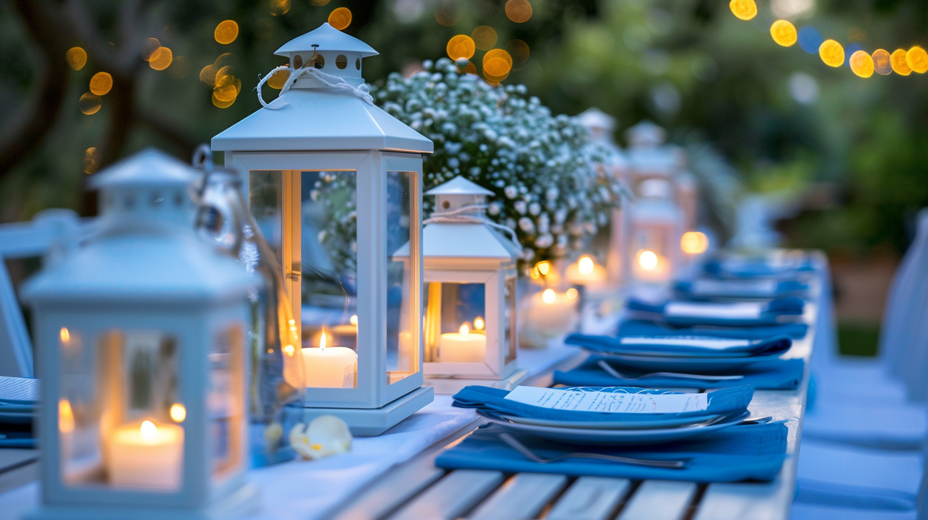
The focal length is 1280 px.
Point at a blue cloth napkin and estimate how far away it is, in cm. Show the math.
Pixel: (700, 455)
Edge pixels: (435, 461), (783, 455)
Apparent size = √((783 - 435)² + (461 - 455)²) = 348 px
Actual size ≈ 32.3 cm
Depth = focal length · actual size / apparent size = 1280 · 32.3 / 348 = 118.8 cm
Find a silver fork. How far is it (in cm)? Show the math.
Pixel: (588, 455)
Edge pixels: (500, 436), (683, 466)
Apparent size = √((683 - 500)² + (466 - 436)²) = 185 px
Actual size ≈ 17.5 cm
Depth = focal length · actual size / apparent size = 1280 · 17.5 / 185 = 121.1 cm
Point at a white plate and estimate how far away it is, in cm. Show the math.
Pixel: (614, 434)
Edge pixels: (480, 416), (748, 414)
Apparent size = √((748 - 480)² + (416 - 414)²) = 268 px
Actual size ≈ 25.0 cm
Depth = focal length · actual size / apparent size = 1280 · 25.0 / 268 = 119.4 cm
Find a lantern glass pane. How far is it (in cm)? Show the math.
Pixel: (329, 276)
Edge pixels: (325, 173), (331, 386)
Apparent size = √((331 - 325)² + (386 - 173)²) = 213 px
Actual size ≈ 22.1 cm
Depth = focal length · actual size / apparent size = 1280 · 22.1 / 213 = 132.8 cm
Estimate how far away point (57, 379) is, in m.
0.97
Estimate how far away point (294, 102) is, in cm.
128.1
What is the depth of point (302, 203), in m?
1.34
